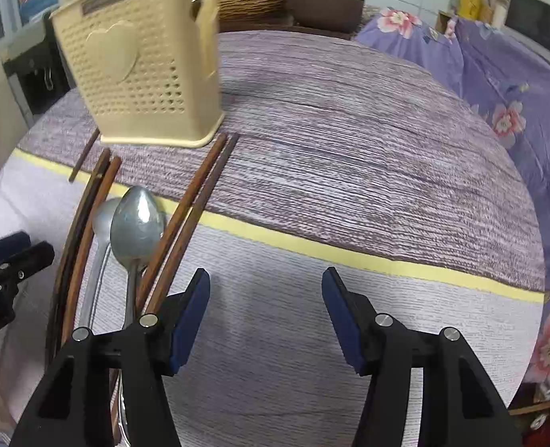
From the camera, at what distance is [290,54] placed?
345mm

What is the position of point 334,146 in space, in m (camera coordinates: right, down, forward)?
(0.052, -0.067, 0.202)

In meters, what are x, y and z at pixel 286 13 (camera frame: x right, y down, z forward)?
(0.051, -0.745, 0.641)

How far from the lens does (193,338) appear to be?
86 mm

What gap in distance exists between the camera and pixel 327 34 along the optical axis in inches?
21.44

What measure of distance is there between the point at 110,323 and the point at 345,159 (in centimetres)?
20.5

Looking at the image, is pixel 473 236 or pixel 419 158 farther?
pixel 419 158

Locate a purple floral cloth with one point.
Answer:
[505, 112]

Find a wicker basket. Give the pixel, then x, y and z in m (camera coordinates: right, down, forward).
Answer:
(249,0), at (-0.070, -0.681, 0.518)

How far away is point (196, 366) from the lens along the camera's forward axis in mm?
104

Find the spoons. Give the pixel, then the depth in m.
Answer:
(137,224), 0.137 m

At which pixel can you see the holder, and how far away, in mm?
[137, 64], 130 mm

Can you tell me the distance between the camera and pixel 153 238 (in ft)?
0.455

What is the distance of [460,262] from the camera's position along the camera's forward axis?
13.6cm

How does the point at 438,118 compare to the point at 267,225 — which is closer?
the point at 267,225

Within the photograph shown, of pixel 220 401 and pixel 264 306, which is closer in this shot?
pixel 220 401

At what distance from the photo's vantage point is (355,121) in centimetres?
22.5

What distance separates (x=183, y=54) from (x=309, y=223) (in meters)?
0.142

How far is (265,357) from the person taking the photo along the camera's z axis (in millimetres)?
109

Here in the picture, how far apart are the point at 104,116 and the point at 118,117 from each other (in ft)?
0.063

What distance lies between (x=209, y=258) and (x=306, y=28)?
719mm
